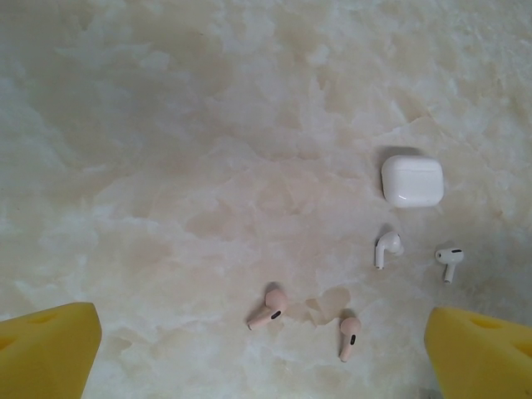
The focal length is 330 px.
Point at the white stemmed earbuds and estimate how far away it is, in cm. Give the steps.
Position in the image: (386, 246)
Edge pixels: (375, 257), (400, 237)
Apparent size = sqrt((400 - 375)**2 + (257 - 237)**2) = 32 px
Real size ~ 2.6 cm
Distance from the camera = focal length * real size / apparent size = 330 * 2.6 / 32 = 26.8 cm
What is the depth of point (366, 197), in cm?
27.5
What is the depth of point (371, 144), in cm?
28.5
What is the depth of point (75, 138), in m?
0.201
